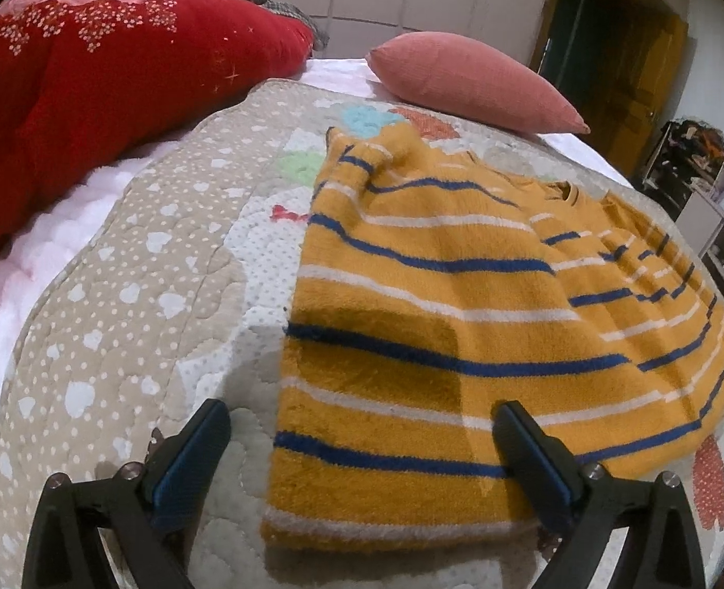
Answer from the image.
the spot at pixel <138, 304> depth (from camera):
0.12 m
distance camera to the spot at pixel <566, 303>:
0.11 m
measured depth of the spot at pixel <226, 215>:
0.17 m
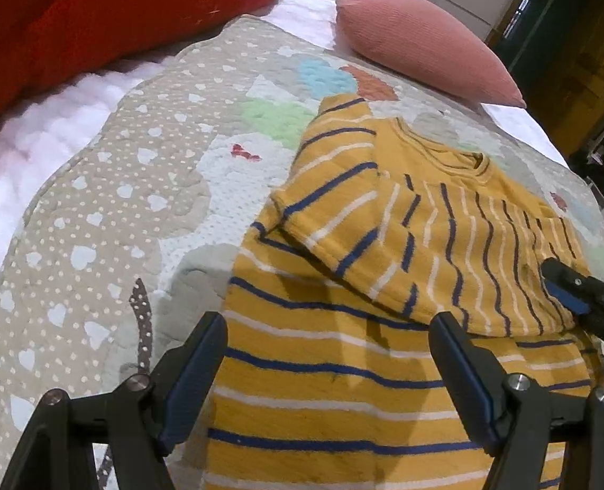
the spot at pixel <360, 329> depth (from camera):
0.17 m
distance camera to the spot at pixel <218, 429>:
0.12 m
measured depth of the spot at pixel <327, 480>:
0.11 m
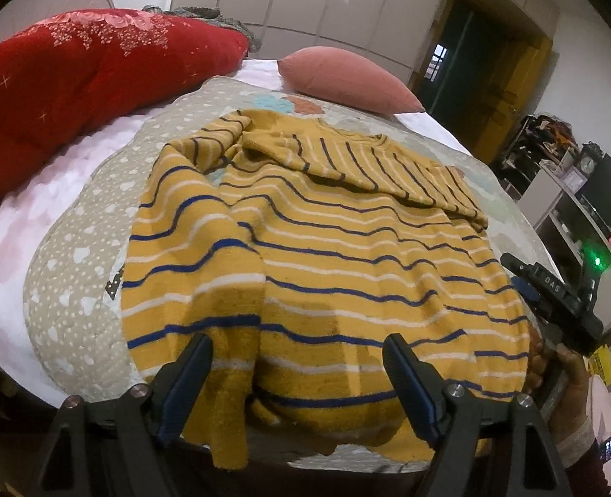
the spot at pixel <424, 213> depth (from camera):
0.29 m
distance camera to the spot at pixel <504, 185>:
1.90 m
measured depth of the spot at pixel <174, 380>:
0.07 m
